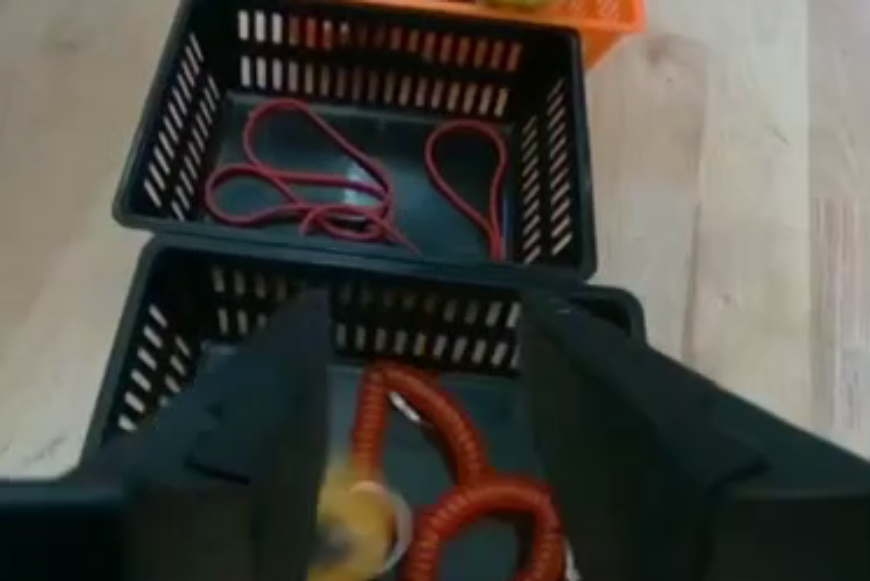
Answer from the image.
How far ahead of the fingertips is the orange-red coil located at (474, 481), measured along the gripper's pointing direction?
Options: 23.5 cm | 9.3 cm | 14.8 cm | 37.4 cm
9.3 cm
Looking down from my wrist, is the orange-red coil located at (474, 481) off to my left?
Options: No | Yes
No
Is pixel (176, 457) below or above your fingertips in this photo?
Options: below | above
below
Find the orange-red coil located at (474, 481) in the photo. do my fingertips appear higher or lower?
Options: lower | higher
higher
